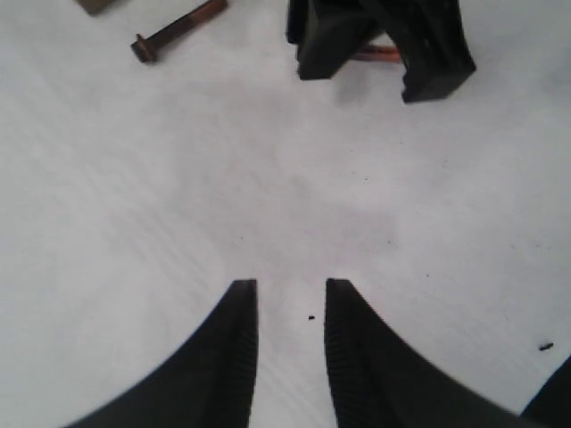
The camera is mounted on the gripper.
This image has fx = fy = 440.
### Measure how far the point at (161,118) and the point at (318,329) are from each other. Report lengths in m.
Best guess: 0.170 metres.

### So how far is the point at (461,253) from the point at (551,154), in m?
0.086 metres

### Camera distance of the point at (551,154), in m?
0.278 metres from the camera.

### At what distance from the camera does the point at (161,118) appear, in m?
The depth is 0.297 metres.

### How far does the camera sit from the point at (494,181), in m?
I'd say 0.276 metres.

